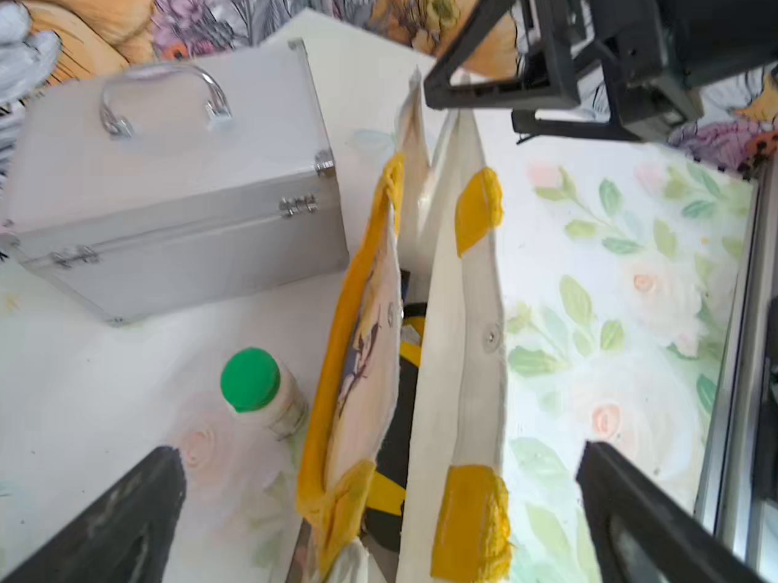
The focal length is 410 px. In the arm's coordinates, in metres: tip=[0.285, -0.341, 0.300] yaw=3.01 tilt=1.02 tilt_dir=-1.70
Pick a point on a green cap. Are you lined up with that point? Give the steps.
Green cap: pixel (249, 373)
Going straight down, the gripper lands at: (388, 500)
Gap right in the picture ≈ -0.099 m
Gap up in the picture ≈ 0.072 m
Picture right, in the arm's axes = (cos(yaw), sin(yaw)) = (cos(3.01), sin(3.01)) = (-0.991, 0.131)
Picture up, in the arm's axes = (-sin(yaw), cos(yaw)) = (-0.131, -0.991)
Move = gap right · picture right + gap up · picture up = -0.099 · (-0.991, 0.131) + 0.072 · (-0.131, -0.991) = (0.089, -0.084) m
Target = tip + move = (0.285, -0.341) + (0.089, -0.084) = (0.374, -0.425) m
Distance to move = √(0.089² + (-0.084)²) = 0.122 m
Lined up (within 0.02 m)? 0.122 ≥ 0.02, so no
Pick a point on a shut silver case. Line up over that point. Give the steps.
Shut silver case: pixel (178, 214)
Going straight down, the gripper lands at: (388, 500)
Gap right in the picture ≈ -0.162 m
Gap up in the picture ≈ 0.179 m
Picture right, in the arm's axes = (cos(yaw), sin(yaw)) = (cos(3.01), sin(3.01)) = (-0.991, 0.131)
Picture up, in the arm's axes = (-sin(yaw), cos(yaw)) = (-0.131, -0.991)
Move = gap right · picture right + gap up · picture up = -0.162 · (-0.991, 0.131) + 0.179 · (-0.131, -0.991) = (0.137, -0.199) m
Target = tip + move = (0.285, -0.341) + (0.137, -0.199) = (0.422, -0.540) m
Distance to move = √(0.137² + (-0.199)²) = 0.242 m
Lined up to begin with (within 0.02 m)? 0.242 ≥ 0.02, so no
